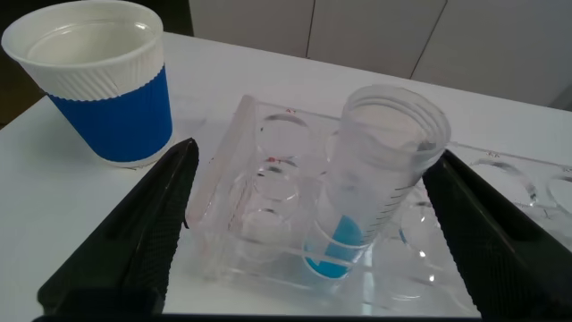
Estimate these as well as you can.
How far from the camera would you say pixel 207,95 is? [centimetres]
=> 27.0
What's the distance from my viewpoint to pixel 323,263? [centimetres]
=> 14.0
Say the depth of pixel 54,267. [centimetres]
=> 16.3
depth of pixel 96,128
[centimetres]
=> 17.3
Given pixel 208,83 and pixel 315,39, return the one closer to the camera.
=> pixel 208,83
